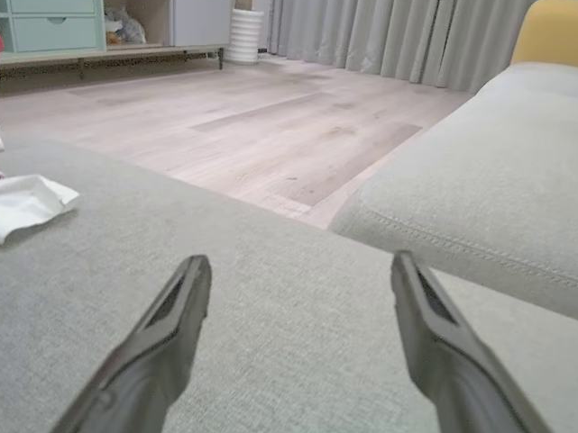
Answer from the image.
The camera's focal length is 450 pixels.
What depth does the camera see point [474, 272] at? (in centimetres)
About 43.0 centimetres.

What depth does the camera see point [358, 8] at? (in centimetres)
About 348.1 centimetres.

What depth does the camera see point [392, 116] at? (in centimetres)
About 234.6 centimetres.

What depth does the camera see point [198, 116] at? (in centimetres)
About 196.0 centimetres.

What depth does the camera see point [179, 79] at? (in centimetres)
About 257.8 centimetres.

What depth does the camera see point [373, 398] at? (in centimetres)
About 18.3 centimetres.

